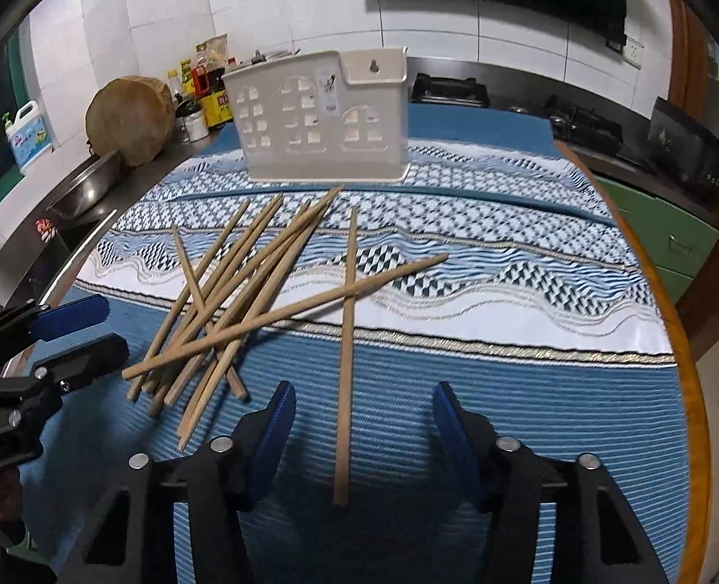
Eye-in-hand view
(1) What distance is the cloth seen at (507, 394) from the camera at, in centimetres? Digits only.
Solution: 14.5
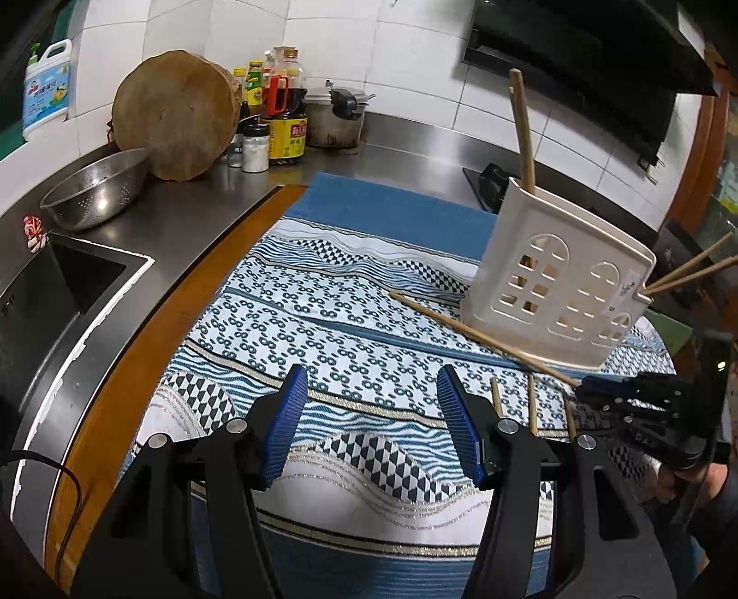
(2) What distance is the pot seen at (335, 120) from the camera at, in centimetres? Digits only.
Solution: 67.1
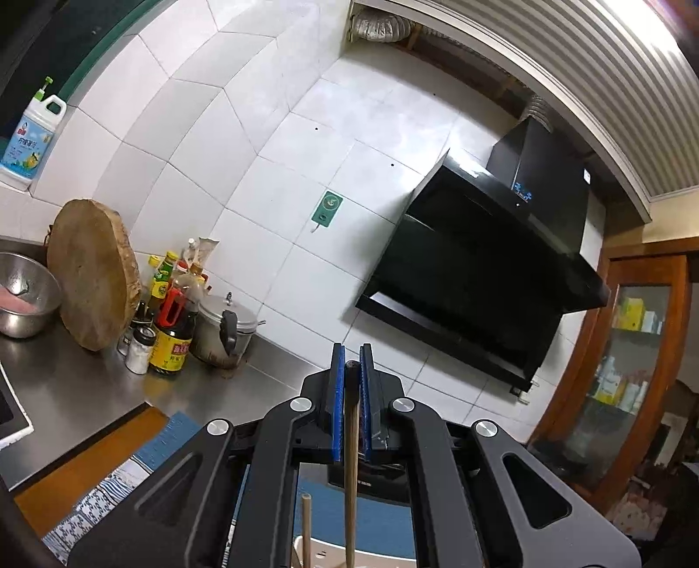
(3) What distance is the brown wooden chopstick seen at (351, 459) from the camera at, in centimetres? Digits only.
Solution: 11.3
